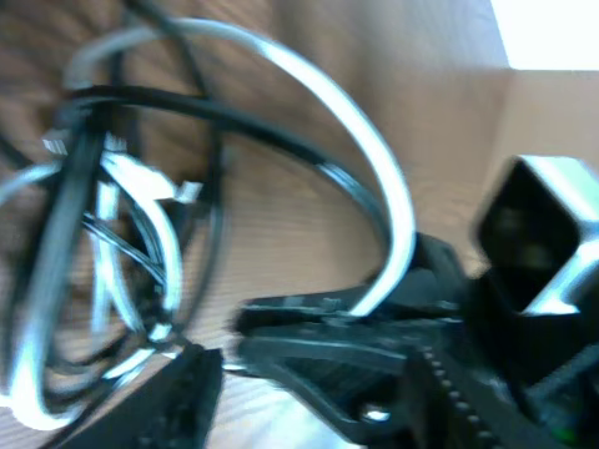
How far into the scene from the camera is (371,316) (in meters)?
0.140

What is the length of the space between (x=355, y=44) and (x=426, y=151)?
22.6 cm

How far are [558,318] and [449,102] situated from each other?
46.7 cm

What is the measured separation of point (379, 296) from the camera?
0.142m

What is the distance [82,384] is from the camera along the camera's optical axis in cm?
19.0

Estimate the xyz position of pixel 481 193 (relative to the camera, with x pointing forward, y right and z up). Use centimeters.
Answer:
(84.9, 38.8, 6.5)

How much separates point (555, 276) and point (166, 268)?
6.52 inches

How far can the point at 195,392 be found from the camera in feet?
0.288

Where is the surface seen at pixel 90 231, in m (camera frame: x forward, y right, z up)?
(0.176, -0.089, -0.003)

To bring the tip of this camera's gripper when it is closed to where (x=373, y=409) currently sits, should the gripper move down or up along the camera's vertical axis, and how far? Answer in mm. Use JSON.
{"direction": "down", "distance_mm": 36}

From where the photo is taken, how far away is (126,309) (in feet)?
0.658

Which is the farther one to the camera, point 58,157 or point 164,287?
point 164,287

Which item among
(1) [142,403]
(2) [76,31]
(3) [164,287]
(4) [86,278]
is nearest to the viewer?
(1) [142,403]

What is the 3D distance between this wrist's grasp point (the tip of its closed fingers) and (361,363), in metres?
0.043

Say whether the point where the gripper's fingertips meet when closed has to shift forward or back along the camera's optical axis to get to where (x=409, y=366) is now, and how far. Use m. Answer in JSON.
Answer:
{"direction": "forward", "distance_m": 0.034}

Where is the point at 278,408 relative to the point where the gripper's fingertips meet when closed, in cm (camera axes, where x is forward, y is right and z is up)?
(25.1, -2.0, -12.3)

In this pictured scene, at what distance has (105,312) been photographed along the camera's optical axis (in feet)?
0.629

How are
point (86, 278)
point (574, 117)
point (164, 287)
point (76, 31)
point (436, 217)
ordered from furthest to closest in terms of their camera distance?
1. point (574, 117)
2. point (436, 217)
3. point (164, 287)
4. point (86, 278)
5. point (76, 31)

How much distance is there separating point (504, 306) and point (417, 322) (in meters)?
0.035

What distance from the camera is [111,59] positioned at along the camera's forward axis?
16.8cm

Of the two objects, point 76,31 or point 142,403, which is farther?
point 76,31

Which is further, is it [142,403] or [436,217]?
[436,217]

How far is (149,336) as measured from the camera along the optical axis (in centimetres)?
21.3

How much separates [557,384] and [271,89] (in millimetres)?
208

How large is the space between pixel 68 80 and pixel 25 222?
56mm

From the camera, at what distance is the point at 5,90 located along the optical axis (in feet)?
0.464

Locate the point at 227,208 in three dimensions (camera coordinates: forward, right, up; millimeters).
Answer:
(242, -42, 9)
